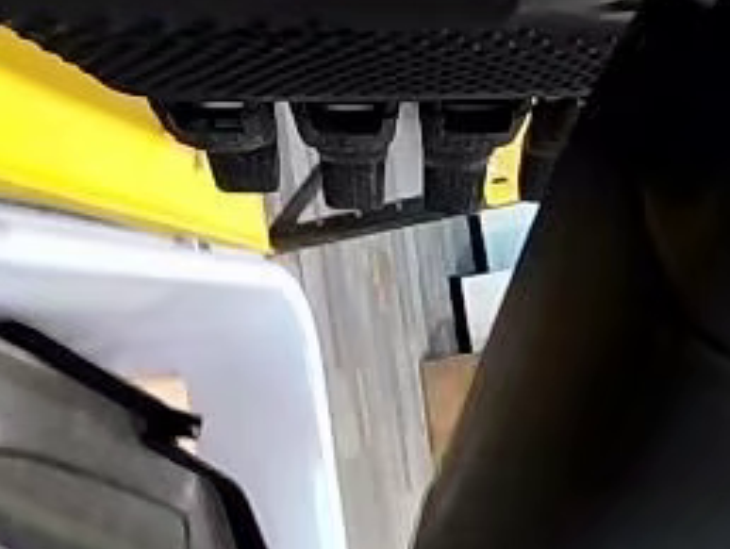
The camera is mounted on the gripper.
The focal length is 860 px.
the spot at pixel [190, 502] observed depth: 0.49 metres.
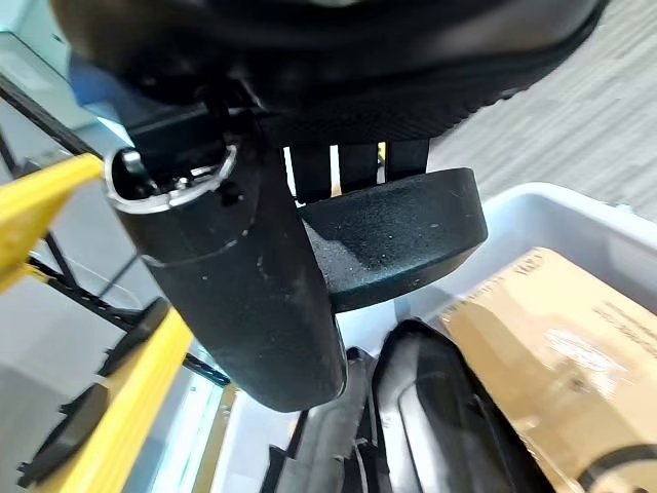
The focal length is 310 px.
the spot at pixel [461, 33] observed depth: 0.04 metres.
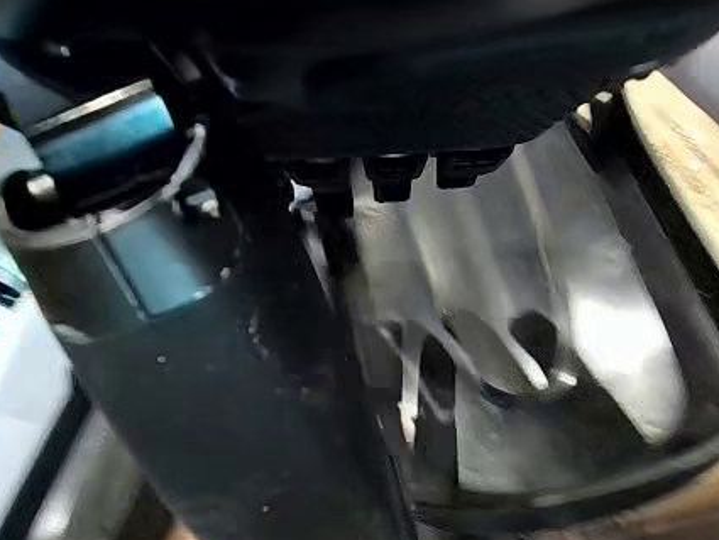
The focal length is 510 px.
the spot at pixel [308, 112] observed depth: 0.06 metres.
